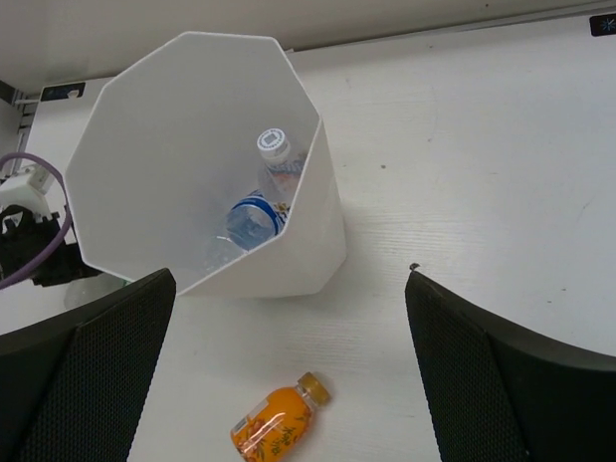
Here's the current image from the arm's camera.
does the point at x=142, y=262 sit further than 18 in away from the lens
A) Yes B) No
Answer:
B)
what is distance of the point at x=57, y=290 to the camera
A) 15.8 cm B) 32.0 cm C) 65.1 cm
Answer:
C)
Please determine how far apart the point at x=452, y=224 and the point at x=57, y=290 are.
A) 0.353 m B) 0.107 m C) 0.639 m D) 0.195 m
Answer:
C)
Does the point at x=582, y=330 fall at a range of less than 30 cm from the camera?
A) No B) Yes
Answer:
A)
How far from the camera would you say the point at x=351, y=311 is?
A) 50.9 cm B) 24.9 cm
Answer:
A)
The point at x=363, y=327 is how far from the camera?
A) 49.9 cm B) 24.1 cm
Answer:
A)
